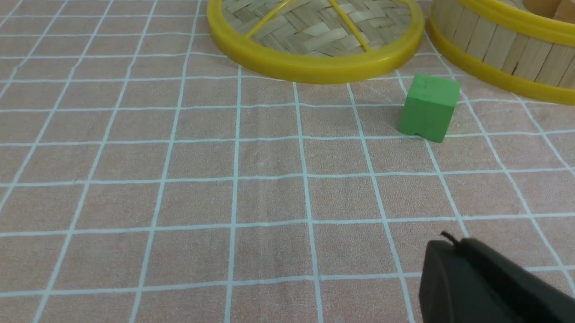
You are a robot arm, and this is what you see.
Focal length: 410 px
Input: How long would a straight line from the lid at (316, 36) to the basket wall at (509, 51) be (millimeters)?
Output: ~162 mm
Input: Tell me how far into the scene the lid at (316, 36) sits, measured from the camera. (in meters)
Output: Roughly 0.37 m.
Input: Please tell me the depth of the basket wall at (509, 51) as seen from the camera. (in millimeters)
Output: It's roughly 344 mm from the lens.
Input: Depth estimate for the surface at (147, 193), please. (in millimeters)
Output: Its depth is about 265 mm.
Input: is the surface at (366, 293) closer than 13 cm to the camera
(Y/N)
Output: N
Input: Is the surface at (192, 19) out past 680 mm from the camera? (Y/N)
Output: N
